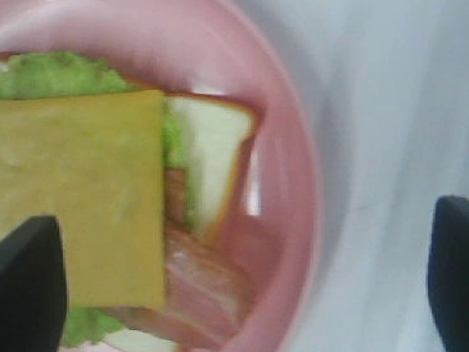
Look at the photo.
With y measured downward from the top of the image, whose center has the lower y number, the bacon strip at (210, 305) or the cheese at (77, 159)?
the cheese
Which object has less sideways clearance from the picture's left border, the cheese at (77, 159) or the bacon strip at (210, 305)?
the cheese
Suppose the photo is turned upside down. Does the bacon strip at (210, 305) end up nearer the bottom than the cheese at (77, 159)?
no
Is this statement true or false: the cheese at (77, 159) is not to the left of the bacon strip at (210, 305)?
false
